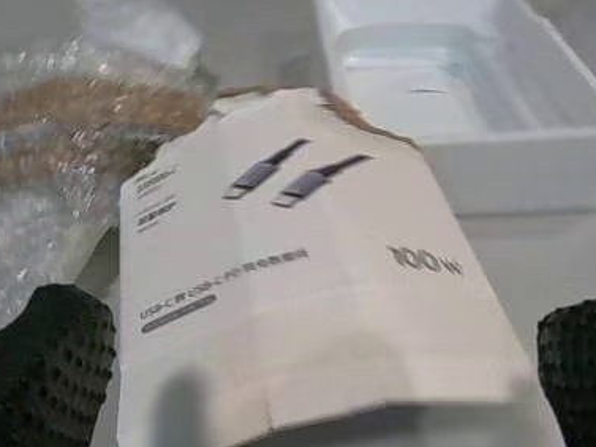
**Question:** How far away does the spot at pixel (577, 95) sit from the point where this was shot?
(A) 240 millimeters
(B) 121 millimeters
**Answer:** (A) 240 millimeters

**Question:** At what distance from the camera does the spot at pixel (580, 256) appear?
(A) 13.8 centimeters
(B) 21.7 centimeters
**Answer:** (B) 21.7 centimeters

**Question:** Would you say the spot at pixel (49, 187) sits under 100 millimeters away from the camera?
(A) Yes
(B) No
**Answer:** (B) No

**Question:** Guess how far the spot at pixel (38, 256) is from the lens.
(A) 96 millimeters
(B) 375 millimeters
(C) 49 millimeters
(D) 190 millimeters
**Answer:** (D) 190 millimeters

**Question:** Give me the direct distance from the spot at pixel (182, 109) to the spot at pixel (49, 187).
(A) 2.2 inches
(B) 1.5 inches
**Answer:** (A) 2.2 inches

